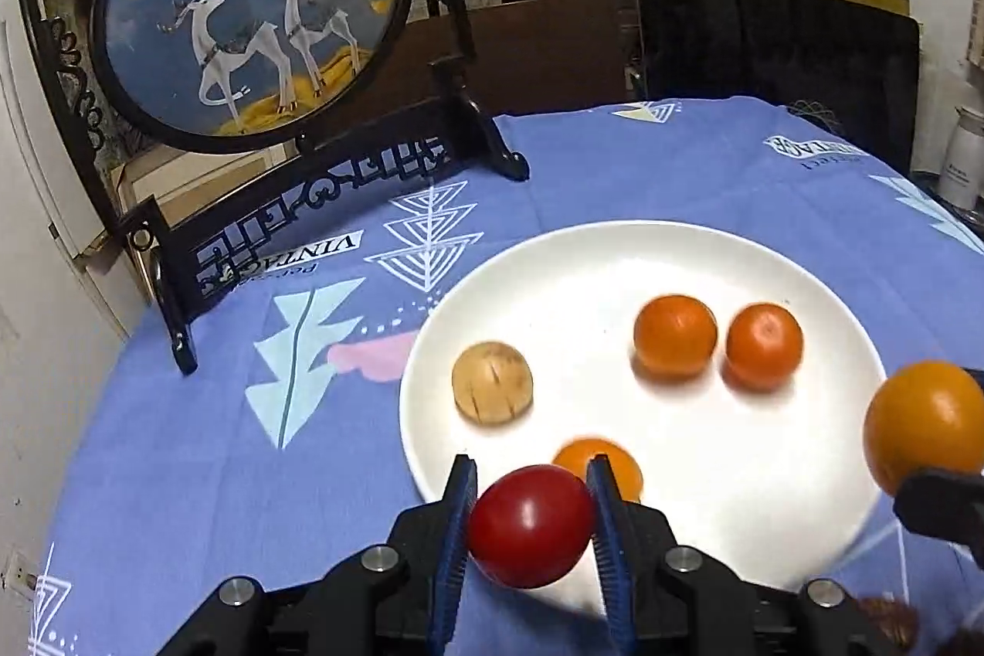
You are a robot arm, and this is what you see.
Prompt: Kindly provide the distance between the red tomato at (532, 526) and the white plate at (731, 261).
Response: Straight line: 25.6 centimetres.

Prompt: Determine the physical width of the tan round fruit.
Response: It measures about 4.0 centimetres.

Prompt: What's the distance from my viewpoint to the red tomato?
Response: Approximately 9.3 centimetres.

